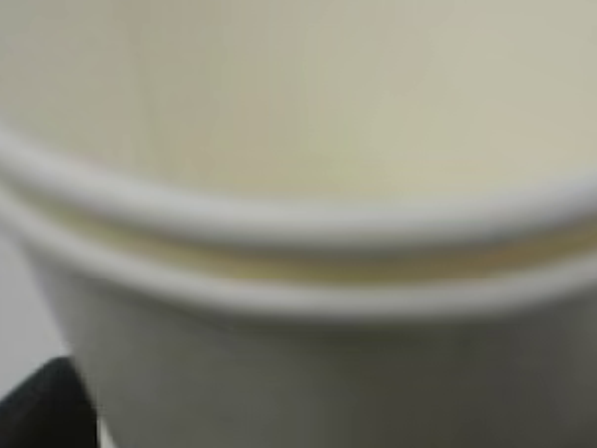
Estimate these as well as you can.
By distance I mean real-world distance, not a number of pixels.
(1) Distance of the spot at pixel [18, 273] relative to the spot at pixel [254, 46]? Reply in plain English.
Solution: Straight line: 3.2 in.
(2) Distance of the spot at pixel [2, 316] relative to the spot at pixel [402, 48]? Reply in plain English.
Solution: Straight line: 3.6 in.
(3) Distance of the spot at pixel [248, 16] relative to the spot at pixel [354, 58]? Reply in plain English.
Solution: Straight line: 0.6 in.
(4) How far off is the spot at pixel [248, 16] from whoever took this picture? Reply in plain English.
Solution: It's about 4.7 in away.
